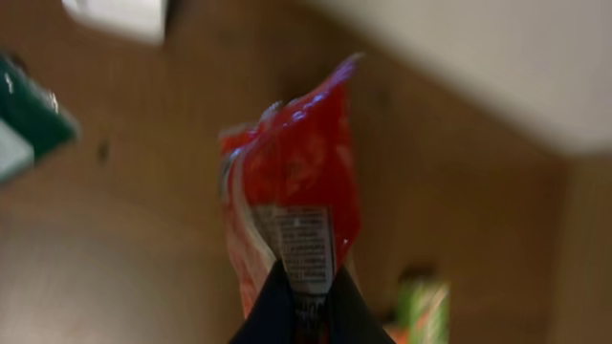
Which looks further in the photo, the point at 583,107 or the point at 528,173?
the point at 528,173

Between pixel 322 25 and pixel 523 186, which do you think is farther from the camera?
pixel 523 186

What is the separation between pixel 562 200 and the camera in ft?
1.900

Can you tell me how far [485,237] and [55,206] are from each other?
0.572 metres

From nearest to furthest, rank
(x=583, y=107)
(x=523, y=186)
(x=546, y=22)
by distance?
(x=546, y=22), (x=583, y=107), (x=523, y=186)

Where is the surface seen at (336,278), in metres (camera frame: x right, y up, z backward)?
(0.008, -0.027, -0.077)

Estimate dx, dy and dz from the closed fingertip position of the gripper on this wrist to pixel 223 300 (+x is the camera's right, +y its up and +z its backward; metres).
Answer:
(-0.089, -0.110, -0.249)

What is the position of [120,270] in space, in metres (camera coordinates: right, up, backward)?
(-0.182, -0.100, -0.308)

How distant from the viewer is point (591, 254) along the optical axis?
582mm

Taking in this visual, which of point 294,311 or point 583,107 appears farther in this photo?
point 583,107

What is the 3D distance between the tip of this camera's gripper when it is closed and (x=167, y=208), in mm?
270

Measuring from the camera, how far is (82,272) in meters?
0.296

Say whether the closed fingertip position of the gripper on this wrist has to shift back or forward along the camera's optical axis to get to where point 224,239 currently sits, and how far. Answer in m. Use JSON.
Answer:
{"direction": "forward", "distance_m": 0.251}

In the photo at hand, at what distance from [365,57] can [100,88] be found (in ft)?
1.038

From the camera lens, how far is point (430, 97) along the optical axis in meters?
0.463

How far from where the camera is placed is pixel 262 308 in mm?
64

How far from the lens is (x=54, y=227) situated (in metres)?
0.289

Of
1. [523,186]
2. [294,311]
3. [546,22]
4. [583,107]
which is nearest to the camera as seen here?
[294,311]

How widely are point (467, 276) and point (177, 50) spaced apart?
513 millimetres

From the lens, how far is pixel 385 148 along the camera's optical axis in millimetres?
430

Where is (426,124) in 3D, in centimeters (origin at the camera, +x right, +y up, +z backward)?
(18.1, 6.8, -45.8)

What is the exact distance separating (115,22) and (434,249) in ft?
1.609

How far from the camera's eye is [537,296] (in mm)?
545

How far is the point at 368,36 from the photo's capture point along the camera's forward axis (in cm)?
42.4

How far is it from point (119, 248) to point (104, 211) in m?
0.040

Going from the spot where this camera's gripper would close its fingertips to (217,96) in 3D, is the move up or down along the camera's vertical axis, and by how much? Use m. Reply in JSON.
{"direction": "up", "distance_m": 0.118}

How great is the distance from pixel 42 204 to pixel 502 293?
0.643m
